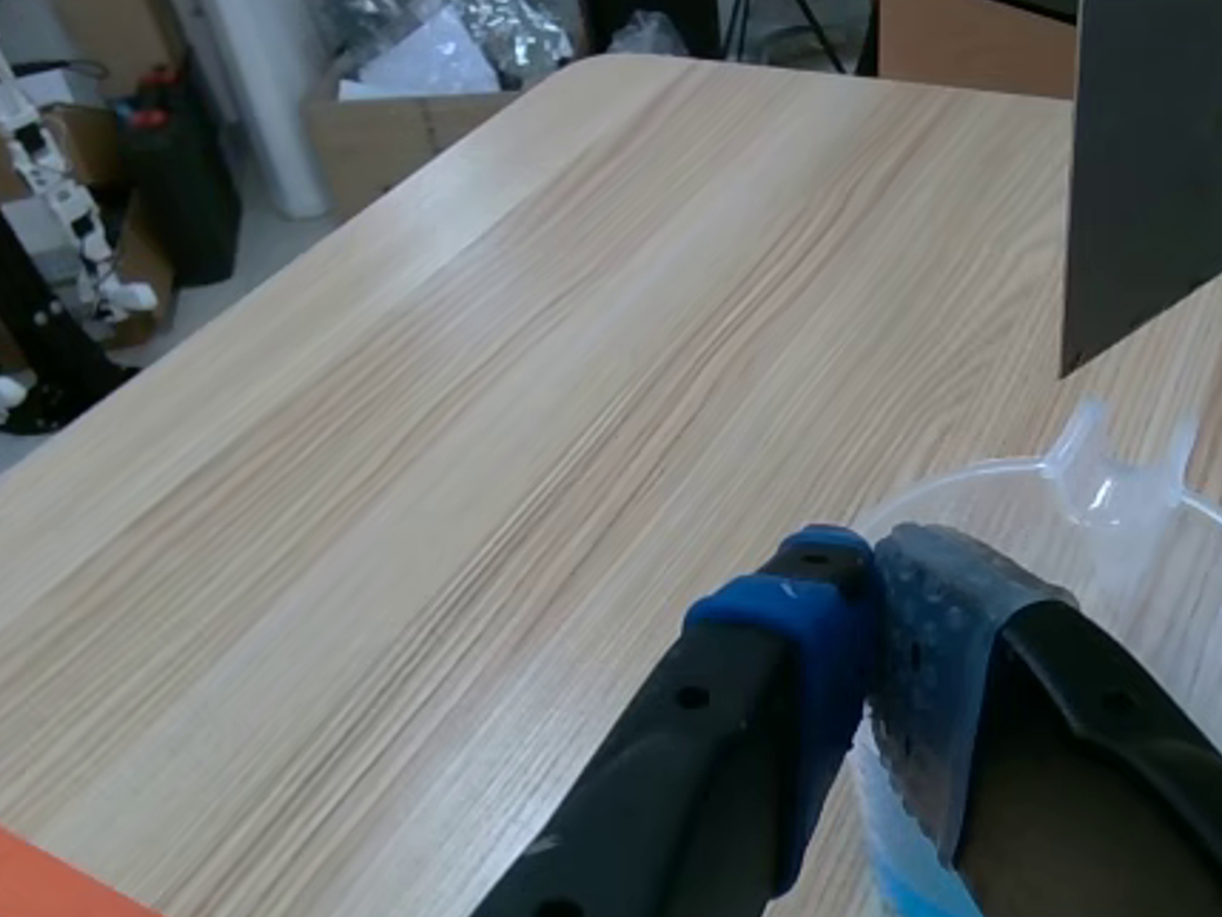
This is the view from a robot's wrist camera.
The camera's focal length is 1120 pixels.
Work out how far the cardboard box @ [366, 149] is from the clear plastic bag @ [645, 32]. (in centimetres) ~58.9 centimetres
